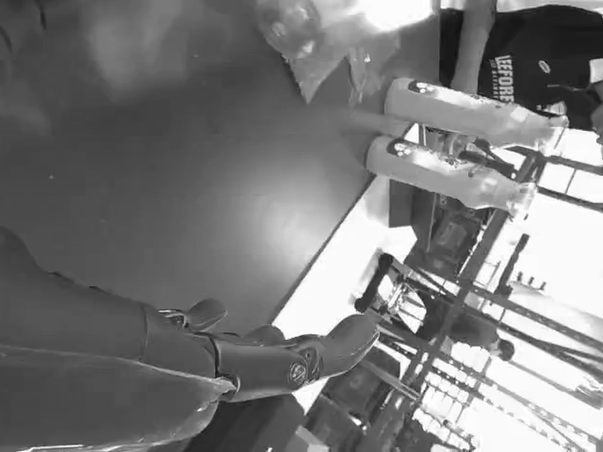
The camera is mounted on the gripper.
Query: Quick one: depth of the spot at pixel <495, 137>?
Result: approximately 71.3 centimeters
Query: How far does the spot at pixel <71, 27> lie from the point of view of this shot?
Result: approximately 28.6 centimeters
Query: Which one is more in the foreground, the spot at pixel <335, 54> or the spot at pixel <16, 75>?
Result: the spot at pixel <16, 75>
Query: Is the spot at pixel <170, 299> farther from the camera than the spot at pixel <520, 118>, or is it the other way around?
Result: the spot at pixel <520, 118>
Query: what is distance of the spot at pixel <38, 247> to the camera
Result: approximately 32.9 centimeters
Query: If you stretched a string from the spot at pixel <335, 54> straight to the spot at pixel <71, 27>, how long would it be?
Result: approximately 38.0 centimeters
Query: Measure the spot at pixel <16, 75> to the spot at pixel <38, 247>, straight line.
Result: approximately 13.9 centimeters
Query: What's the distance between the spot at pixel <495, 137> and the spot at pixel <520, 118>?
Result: approximately 4.8 centimeters
